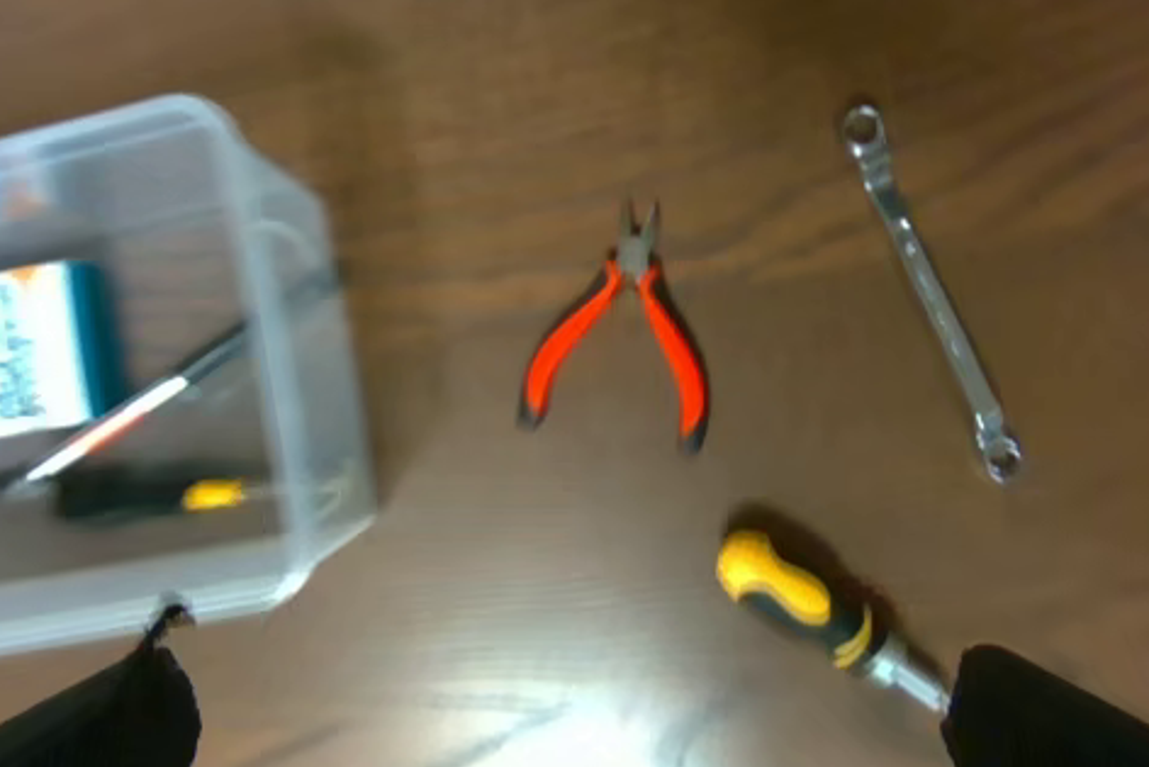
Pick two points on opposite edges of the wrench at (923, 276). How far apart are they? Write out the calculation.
Real size ≈ 17.0 cm
Opposite edges: (853, 107), (1008, 478)
Size in pixels = sqrt((1008 - 853)^2 + (478 - 107)^2) = 402 px
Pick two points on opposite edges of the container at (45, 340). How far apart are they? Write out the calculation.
Real size ≈ 19.4 cm
Opposite edges: (14, 137), (92, 638)
Size in pixels = sqrt((92 - 14)^2 + (638 - 137)^2) = 507 px
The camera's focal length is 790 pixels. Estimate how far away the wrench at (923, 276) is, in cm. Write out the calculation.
Depth = focal length * real size / size in pixels = 790 * 17.0 / 402 = 33.4 cm
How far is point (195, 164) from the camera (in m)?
0.38
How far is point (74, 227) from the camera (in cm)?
38.5
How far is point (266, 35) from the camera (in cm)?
37.2
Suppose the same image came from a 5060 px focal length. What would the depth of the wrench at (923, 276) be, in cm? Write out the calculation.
Depth = focal length * real size / size in pixels = 5060 * 17.0 / 402 = 214.0 cm
